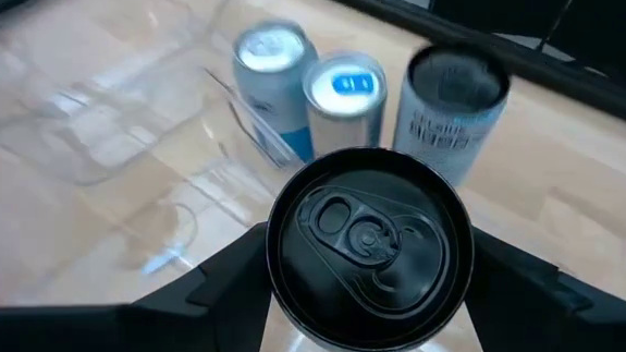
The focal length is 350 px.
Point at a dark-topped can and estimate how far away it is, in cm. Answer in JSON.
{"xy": [455, 87], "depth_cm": 18.4}
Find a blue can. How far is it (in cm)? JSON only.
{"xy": [273, 48], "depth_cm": 25.2}
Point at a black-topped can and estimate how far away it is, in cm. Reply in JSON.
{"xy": [370, 240], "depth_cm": 9.0}
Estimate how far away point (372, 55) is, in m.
0.417
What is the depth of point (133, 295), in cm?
28.8
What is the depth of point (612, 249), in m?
0.291
